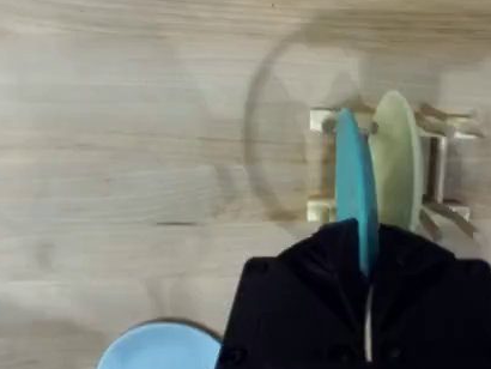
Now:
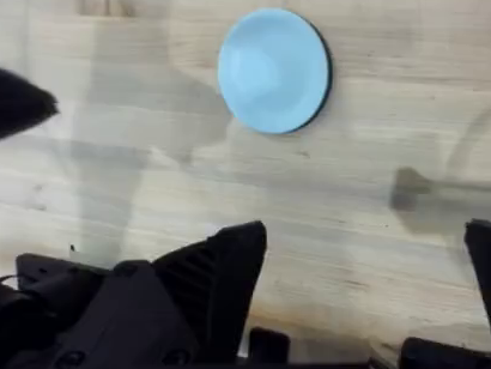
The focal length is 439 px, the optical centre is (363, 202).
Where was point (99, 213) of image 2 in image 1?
out of view
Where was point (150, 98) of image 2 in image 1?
out of view
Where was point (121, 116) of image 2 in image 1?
out of view
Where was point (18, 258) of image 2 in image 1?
out of view
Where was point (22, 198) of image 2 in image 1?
out of view
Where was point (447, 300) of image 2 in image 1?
out of view
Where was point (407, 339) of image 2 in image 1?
out of view
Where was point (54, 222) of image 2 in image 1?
out of view
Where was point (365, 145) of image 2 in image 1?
out of view
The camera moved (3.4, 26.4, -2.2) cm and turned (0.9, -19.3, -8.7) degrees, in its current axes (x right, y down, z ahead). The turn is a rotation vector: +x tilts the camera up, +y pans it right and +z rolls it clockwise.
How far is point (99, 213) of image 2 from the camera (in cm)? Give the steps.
In image 1: out of view, so can't triangulate
Estimated depth ≈ 51.5 cm
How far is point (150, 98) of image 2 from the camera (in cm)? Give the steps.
In image 1: out of view, so can't triangulate
Estimated depth ≈ 46.7 cm
